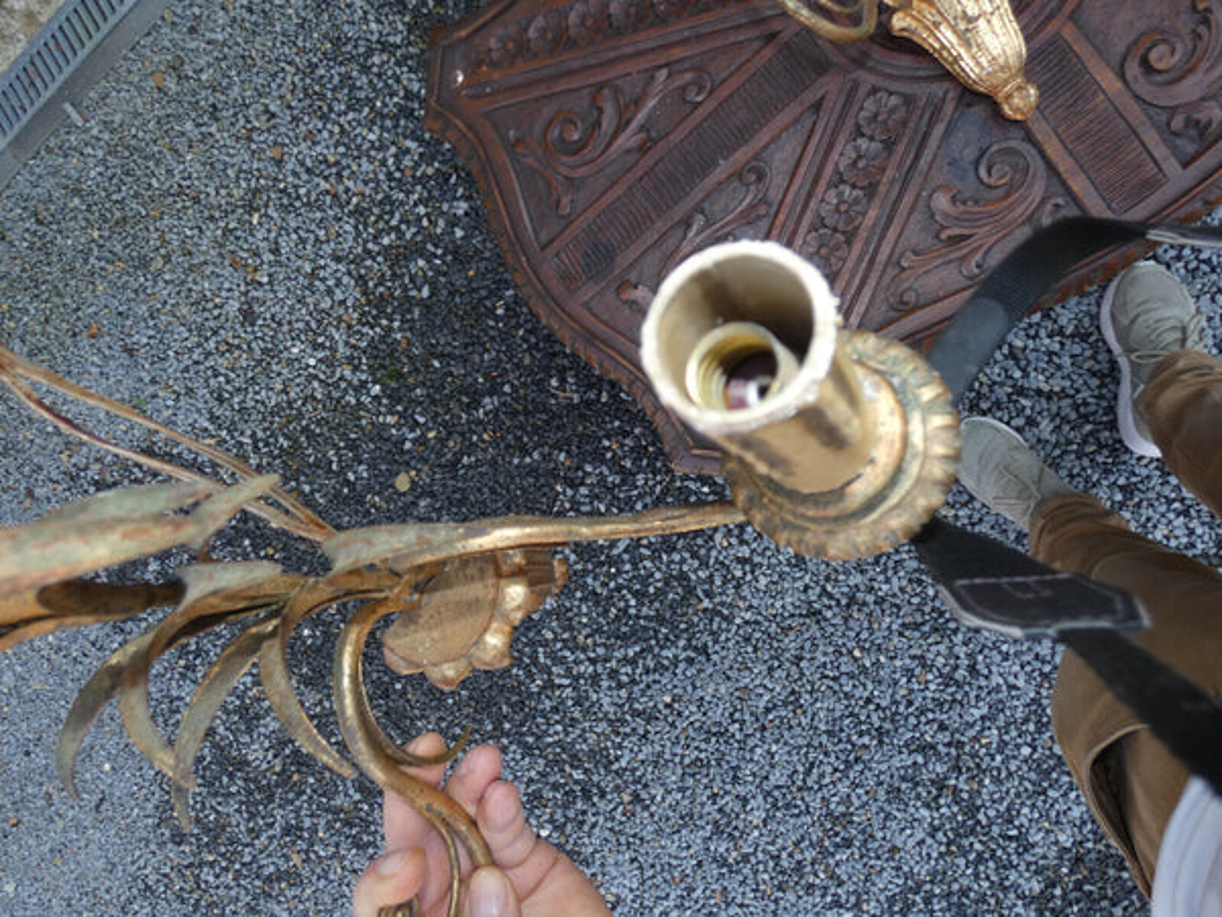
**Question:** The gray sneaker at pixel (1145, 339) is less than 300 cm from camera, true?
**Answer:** Yes.

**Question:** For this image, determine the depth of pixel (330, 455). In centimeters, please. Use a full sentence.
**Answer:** The z-distance from the camera to pixel (330, 455) is 159.1 cm.

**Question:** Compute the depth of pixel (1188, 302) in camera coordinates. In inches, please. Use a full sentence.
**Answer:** Pixel (1188, 302) sits 55.7 in from the camera.

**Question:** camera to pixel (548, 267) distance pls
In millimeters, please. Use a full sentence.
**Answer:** In this image, the depth of pixel (548, 267) is roughly 1365 mm.

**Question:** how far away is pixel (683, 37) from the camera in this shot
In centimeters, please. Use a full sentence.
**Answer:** Looking through the camera, pixel (683, 37) is about 131.6 cm away.

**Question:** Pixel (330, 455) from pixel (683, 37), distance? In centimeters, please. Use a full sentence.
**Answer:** The direct distance between pixel (330, 455) and pixel (683, 37) works out to 73.5 cm.

